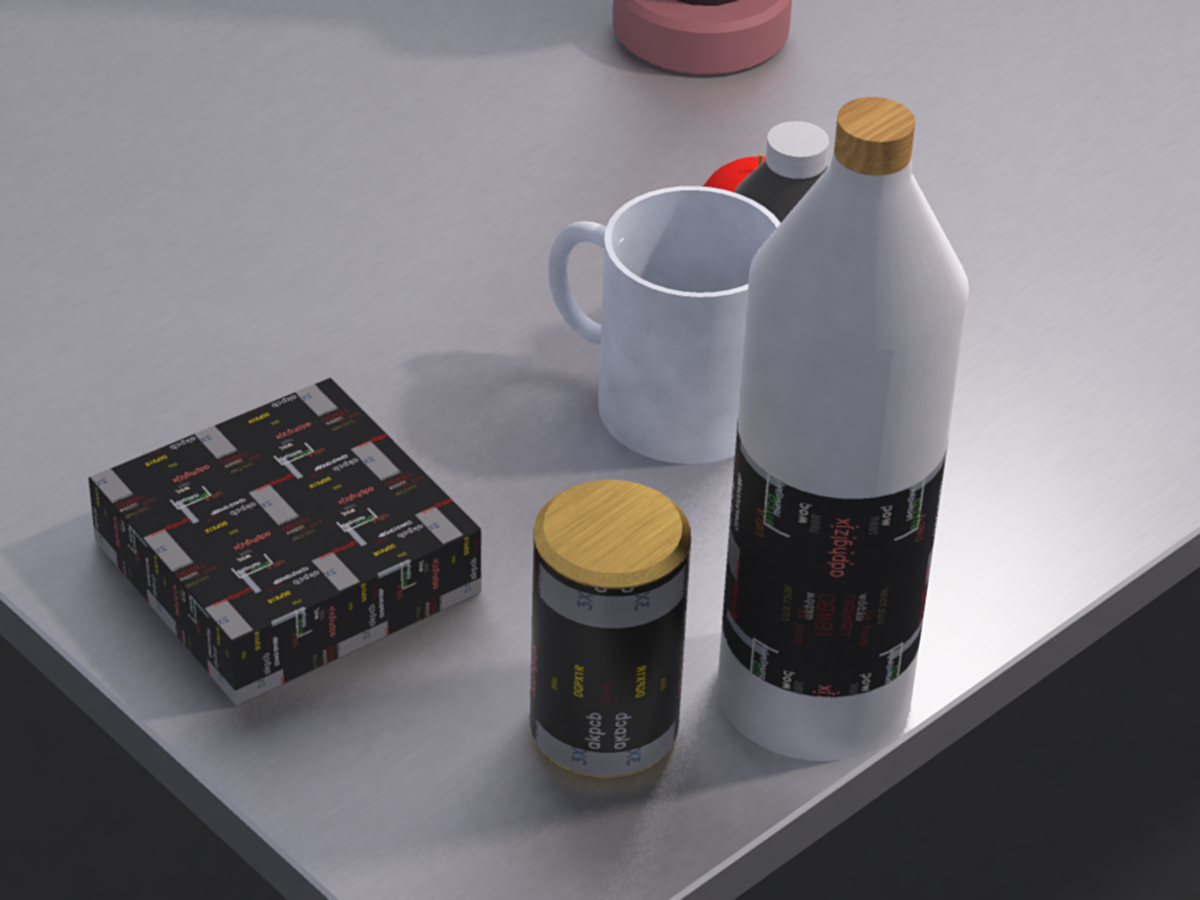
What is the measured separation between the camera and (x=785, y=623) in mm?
1280

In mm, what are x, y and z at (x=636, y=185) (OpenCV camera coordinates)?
(20, -144, 1649)

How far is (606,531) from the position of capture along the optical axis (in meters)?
1.256

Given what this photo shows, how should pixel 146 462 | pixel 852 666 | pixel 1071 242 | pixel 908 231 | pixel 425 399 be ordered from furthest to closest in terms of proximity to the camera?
pixel 1071 242 > pixel 425 399 > pixel 146 462 > pixel 852 666 > pixel 908 231

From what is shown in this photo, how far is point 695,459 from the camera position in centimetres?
147.4

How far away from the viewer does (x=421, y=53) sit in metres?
1.740

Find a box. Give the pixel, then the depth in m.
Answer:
(285, 538), 1.366 m

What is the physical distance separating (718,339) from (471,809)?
26.7cm

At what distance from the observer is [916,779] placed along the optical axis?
2.587m

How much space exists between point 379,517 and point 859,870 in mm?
1214

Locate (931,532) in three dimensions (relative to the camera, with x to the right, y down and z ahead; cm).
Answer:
(14.0, 3.5, 127.2)

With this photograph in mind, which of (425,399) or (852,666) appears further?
(425,399)

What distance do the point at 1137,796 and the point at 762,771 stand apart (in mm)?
1325

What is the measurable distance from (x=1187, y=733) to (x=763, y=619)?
1432mm

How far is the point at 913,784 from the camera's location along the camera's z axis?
101.65 inches

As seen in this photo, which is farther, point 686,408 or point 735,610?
point 686,408

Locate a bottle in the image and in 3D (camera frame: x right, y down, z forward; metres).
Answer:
[840, 451], at (0.096, 0.001, 1.210)

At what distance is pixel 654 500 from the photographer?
1.272 meters

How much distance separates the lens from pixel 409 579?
1365 mm
